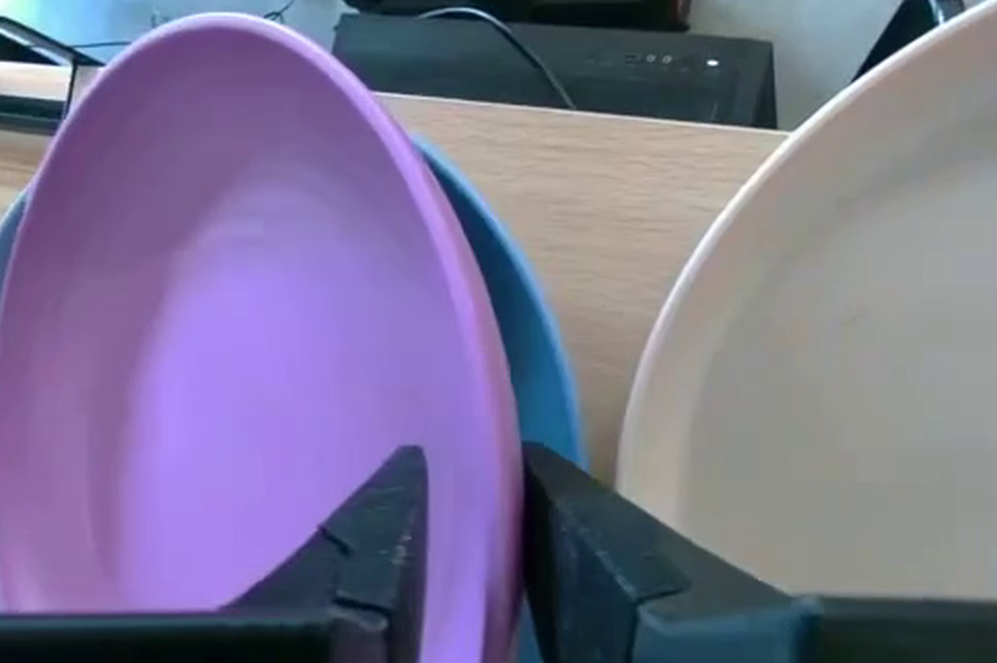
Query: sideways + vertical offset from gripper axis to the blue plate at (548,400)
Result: Right by 1.8 cm and up by 0.1 cm
